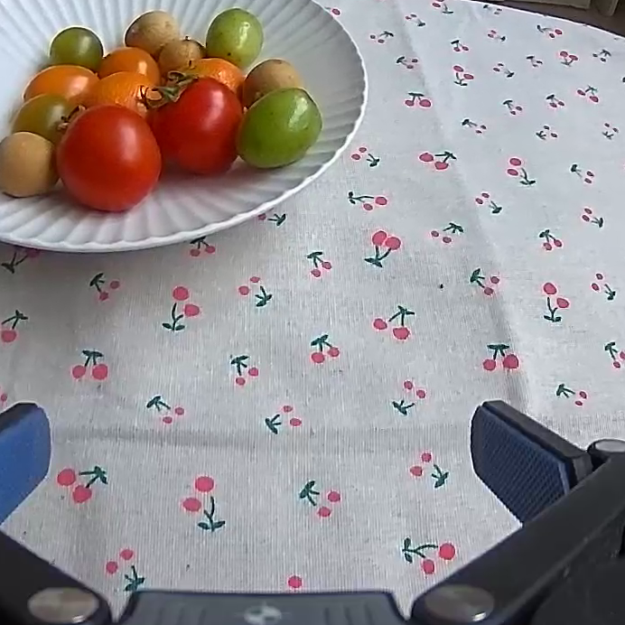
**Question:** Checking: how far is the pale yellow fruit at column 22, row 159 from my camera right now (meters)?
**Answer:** 0.242 meters

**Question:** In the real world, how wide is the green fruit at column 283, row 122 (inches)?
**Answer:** 1.4 inches

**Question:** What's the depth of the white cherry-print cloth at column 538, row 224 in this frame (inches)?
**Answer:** 11.3 inches

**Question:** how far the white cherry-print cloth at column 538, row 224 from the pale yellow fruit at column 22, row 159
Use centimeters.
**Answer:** 22.2 centimeters

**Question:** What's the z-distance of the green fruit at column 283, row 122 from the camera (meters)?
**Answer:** 0.249 meters

